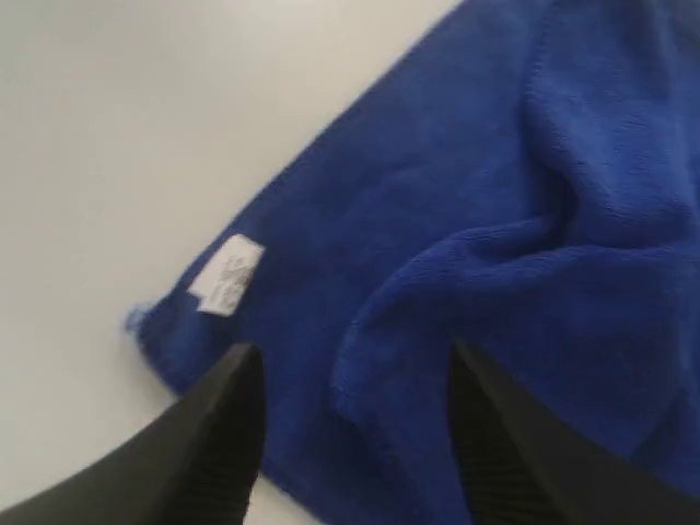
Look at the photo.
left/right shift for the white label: 47 millimeters left.
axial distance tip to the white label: 84 millimeters.
